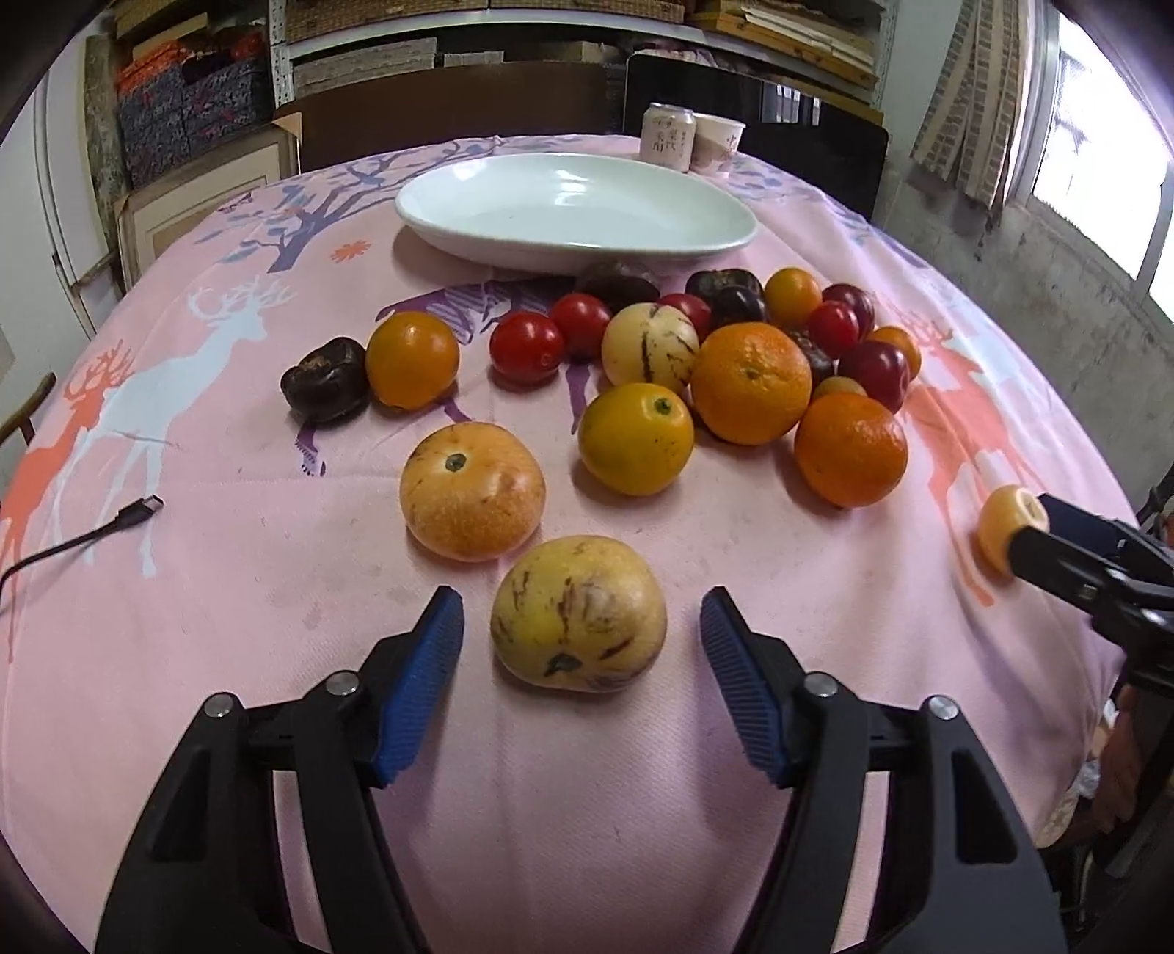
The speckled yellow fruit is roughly 4.0 cm across.
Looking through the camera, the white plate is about 30.6 cm away.
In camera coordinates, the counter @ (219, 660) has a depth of 10.0 cm.
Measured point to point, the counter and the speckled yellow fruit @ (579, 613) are 11.7 cm apart.
